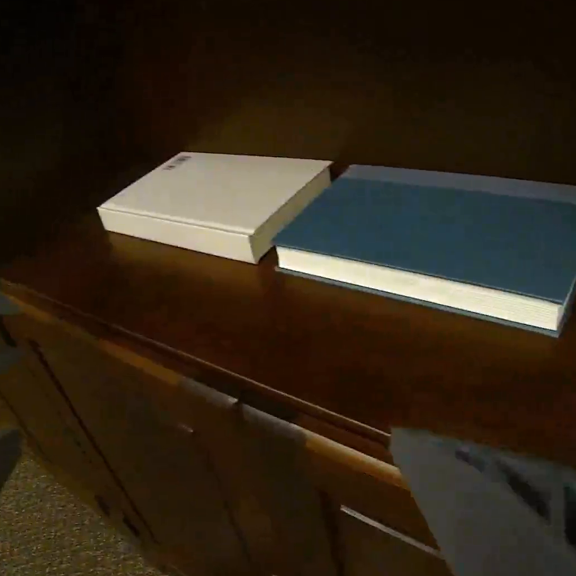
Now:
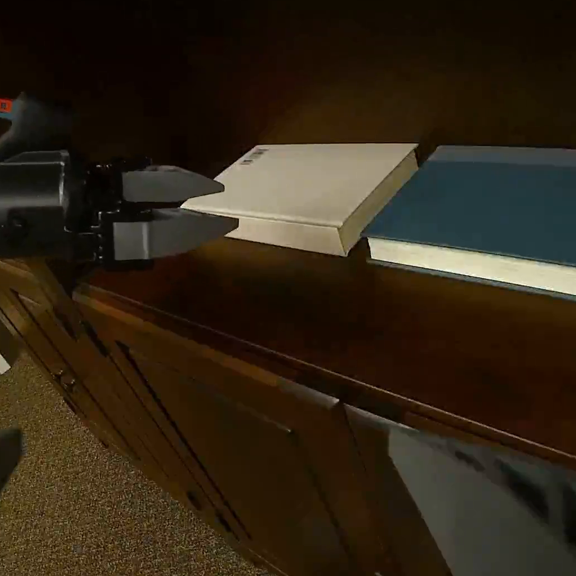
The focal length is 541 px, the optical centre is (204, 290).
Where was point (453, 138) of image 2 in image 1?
[364, 157]
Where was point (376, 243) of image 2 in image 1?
[285, 252]
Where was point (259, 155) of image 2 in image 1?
[181, 161]
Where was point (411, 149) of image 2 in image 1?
[325, 166]
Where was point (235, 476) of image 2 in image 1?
[142, 478]
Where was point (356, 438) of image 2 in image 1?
[252, 437]
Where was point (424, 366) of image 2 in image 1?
[319, 370]
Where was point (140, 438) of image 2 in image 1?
[50, 440]
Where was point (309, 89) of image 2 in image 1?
[233, 101]
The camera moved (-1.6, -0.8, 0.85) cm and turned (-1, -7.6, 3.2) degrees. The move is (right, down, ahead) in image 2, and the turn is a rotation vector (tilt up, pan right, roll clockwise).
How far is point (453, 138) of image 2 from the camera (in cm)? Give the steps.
In image 1: (364, 157)
Lens distortion: too large to triangulate
Estimated depth ≈ 52.1 cm
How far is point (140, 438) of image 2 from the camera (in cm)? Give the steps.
In image 1: (50, 440)
Lens distortion: small
With the camera's turn undone = (50, 440) rotated by (1, 7.6, -3.2) degrees = (134, 432)
Disparity in x = 134 - 140 = -6 px, too small to triangulate
Estimated depth ≈ 101.4 cm
